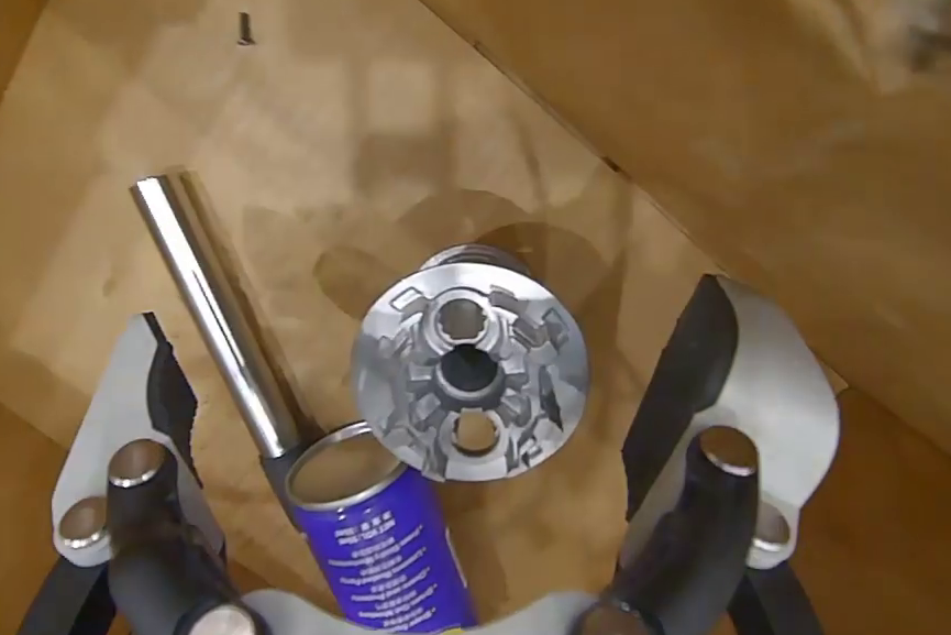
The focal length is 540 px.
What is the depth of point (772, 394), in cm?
8.0
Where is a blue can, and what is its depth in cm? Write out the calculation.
Location: (369, 516)
Edge pixels: (319, 564), (441, 513)
Apparent size = √((441 − 319)² + (564 − 513)²) = 132 px
True size ≈ 4.1 cm
Distance = focal length × true size / apparent size = 540 × 4.1 / 132 = 16.8 cm
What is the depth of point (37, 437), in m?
0.22
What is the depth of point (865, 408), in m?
0.18
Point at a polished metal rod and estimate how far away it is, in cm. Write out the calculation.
Location: (169, 210)
Edge pixels: (154, 176), (289, 455)
Apparent size = √((289 − 154)² + (455 − 176)²) = 310 px
True size ≈ 10.5 cm
Distance = focal length × true size / apparent size = 540 × 10.5 / 310 = 18.3 cm
